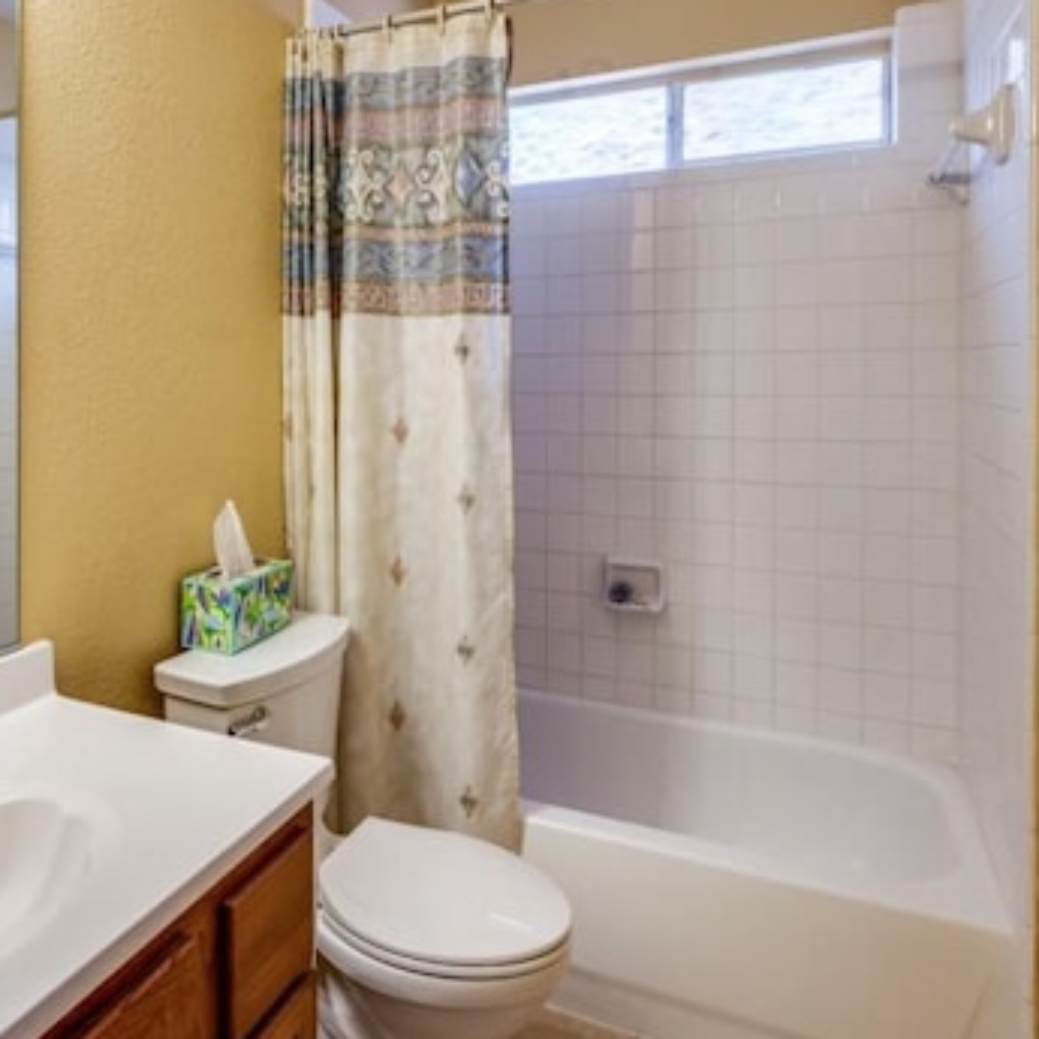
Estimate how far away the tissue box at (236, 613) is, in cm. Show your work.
Edges: (178, 607), (295, 607)
Physical size ≈ 21.8 cm
Size in the image = 295 - 178 = 117 px
Focal length ≈ 840 px
Depth = focal length · physical size / size in the image = 840 · 21.8 / 117 = 156.5 cm
